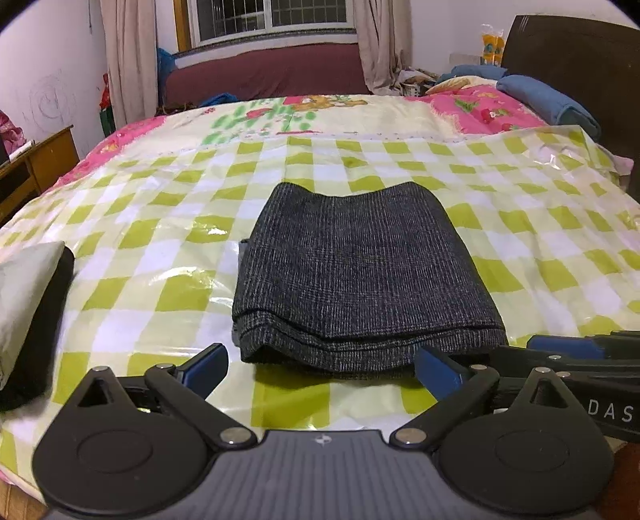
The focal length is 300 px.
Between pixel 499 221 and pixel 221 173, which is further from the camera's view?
pixel 221 173

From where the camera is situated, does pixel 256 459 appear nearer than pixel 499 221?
Yes

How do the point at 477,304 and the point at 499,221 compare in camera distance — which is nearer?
the point at 477,304

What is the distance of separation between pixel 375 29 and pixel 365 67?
0.322 meters

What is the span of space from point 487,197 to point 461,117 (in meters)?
0.489

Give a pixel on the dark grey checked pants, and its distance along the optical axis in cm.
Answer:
[360, 272], 25.3 cm

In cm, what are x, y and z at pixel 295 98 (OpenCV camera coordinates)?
(-11.6, -74.6, 106.4)

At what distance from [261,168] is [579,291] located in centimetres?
53.7

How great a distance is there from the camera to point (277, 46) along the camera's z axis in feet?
5.688

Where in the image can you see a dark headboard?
(580,60)

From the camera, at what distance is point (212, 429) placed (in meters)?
0.061

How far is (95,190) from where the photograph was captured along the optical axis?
0.476 m

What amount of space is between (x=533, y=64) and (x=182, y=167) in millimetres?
1407

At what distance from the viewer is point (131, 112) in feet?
5.711

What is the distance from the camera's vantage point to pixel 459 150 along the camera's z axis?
610 mm

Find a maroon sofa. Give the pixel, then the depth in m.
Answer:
[264,72], 1.760 m

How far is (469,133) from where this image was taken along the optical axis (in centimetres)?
66.4

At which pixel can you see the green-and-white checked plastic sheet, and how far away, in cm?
[160, 224], 36.0 cm

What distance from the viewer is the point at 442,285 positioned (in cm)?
23.6

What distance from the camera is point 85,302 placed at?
260mm

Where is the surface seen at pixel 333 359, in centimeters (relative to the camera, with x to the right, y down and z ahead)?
(0.7, 5.7, 20.4)
